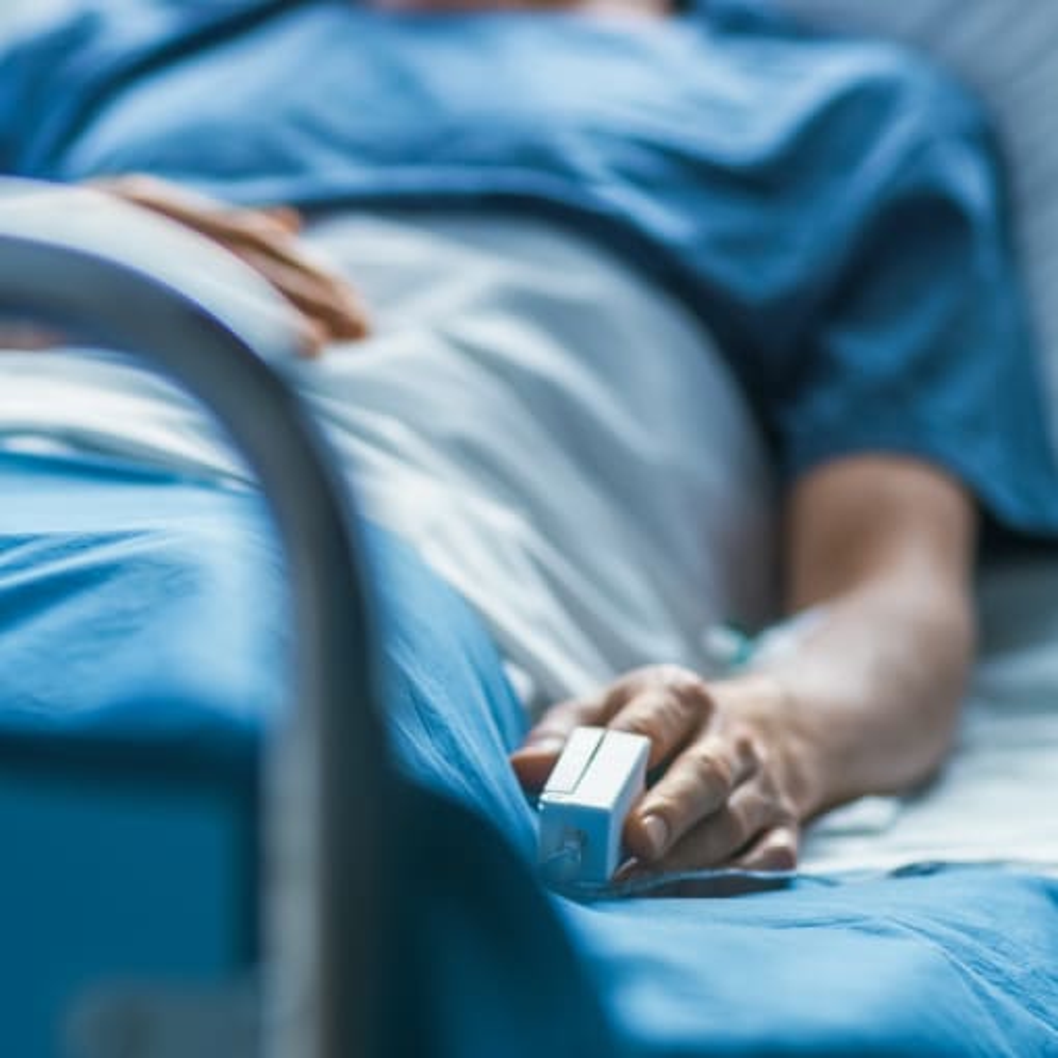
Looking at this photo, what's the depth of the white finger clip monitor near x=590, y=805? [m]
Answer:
Roughly 0.92m from the viewpoint.
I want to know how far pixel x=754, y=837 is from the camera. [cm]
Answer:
Looks like 103cm.
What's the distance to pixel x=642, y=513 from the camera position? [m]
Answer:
Around 1.28m.
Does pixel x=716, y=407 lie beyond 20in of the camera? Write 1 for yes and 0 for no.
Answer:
1
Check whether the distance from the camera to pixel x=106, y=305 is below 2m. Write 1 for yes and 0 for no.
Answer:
1
